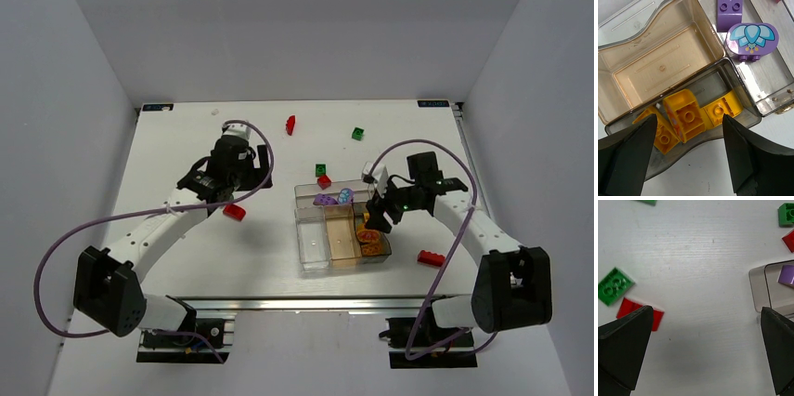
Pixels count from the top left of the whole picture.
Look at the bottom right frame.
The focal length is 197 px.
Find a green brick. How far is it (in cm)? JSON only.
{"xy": [613, 286], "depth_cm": 27.3}
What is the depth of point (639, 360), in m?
0.12
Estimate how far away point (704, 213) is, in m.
0.32
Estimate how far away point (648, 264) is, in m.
0.30
